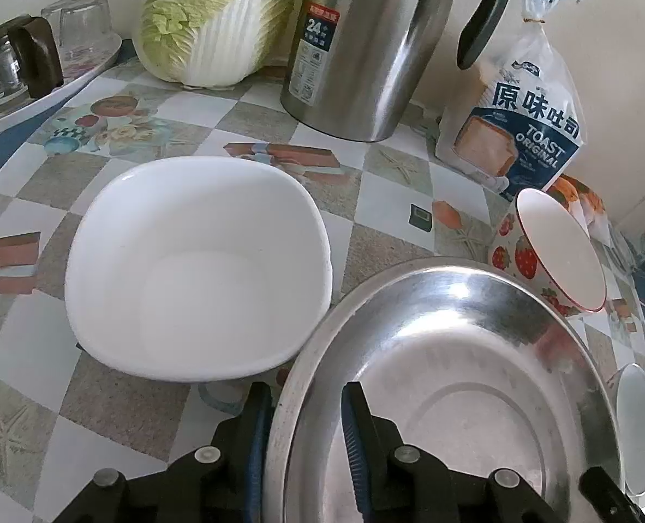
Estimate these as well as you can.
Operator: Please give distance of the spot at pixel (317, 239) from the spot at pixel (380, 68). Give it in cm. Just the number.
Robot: 20.0
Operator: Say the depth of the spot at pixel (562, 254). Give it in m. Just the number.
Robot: 0.254
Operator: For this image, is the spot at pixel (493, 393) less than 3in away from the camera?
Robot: No
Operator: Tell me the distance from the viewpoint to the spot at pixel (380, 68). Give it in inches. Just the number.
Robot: 10.0
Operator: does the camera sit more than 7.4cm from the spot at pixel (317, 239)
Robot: Yes
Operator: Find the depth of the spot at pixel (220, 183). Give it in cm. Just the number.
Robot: 16.3
